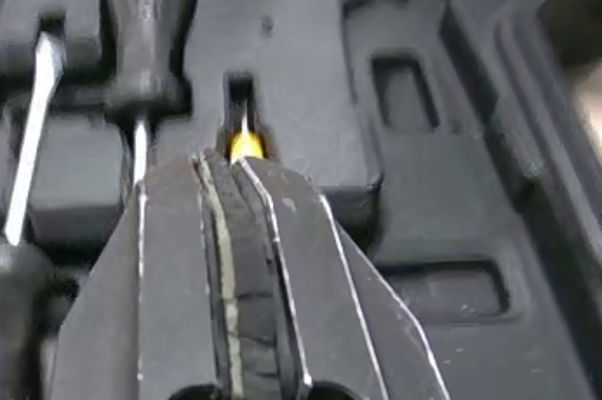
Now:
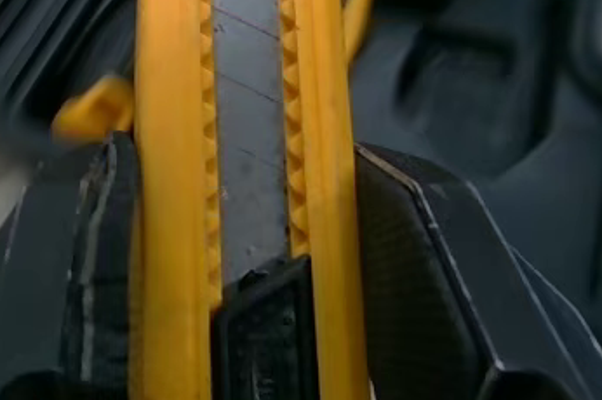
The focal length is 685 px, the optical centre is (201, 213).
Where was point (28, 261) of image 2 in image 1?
on the gripper
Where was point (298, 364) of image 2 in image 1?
moved
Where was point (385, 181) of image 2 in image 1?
on the gripper
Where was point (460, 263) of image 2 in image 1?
on the gripper
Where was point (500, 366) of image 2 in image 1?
on the gripper
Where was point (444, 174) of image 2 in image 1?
on the gripper
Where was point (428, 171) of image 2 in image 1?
on the gripper
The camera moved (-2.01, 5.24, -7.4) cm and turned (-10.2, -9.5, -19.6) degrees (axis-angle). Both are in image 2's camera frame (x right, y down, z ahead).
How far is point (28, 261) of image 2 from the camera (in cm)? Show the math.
Same point in image 1: it moves with the camera, so can't triangulate
Depth ≈ 6.5 cm
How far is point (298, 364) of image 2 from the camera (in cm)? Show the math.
Same point in image 1: it moved, so can't triangulate
Depth ≈ 8.0 cm
